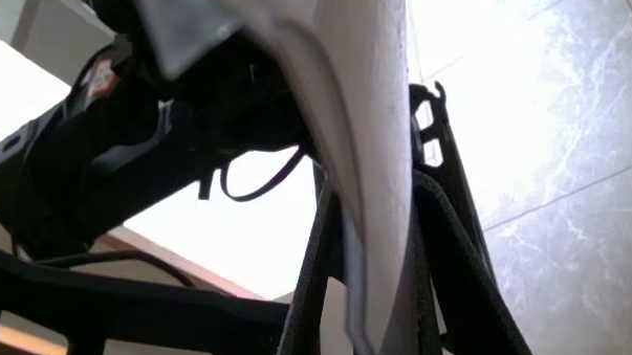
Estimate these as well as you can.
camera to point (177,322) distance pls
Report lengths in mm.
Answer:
I'd say 293 millimetres.
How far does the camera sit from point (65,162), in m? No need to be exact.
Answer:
0.59 metres from the camera.
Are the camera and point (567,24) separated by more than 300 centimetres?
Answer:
no
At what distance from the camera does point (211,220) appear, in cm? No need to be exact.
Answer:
The camera is 157 centimetres from point (211,220).
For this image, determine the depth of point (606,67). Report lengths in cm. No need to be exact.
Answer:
It's roughly 166 centimetres from the lens.
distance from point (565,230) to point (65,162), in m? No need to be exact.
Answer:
My estimate is 1.22 metres.
